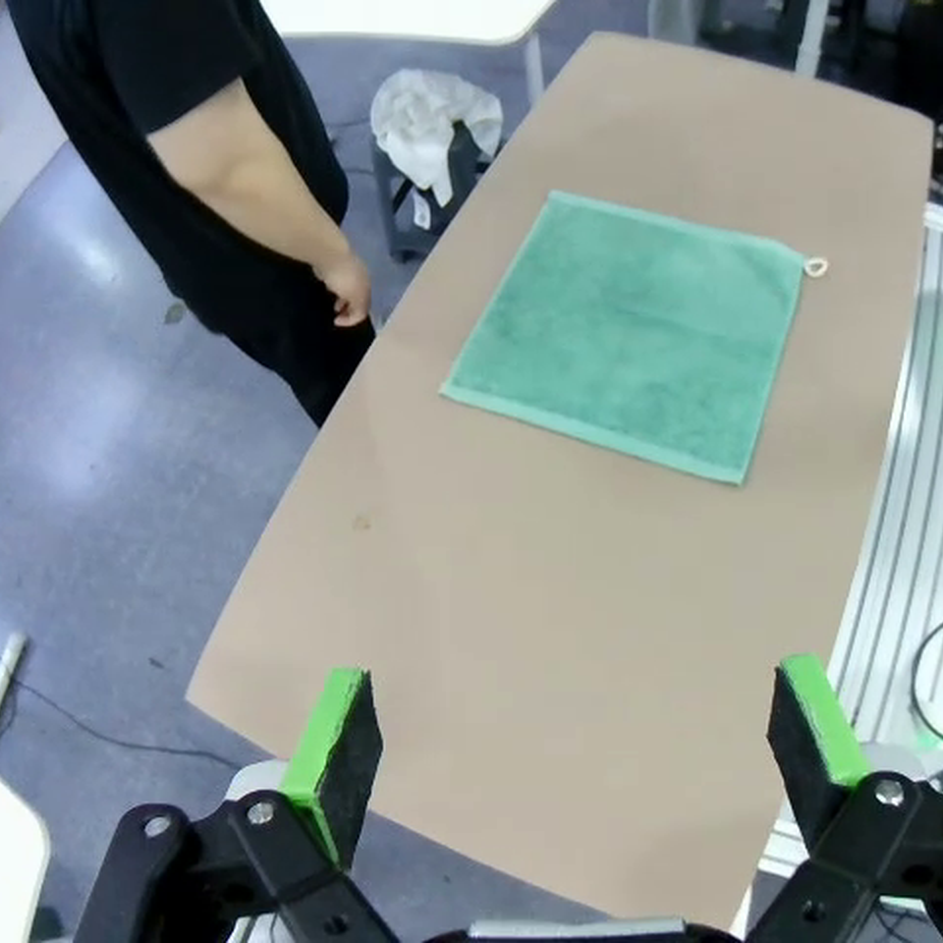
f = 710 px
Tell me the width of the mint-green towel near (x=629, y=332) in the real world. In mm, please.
340 mm
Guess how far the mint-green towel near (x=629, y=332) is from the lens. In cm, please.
81 cm
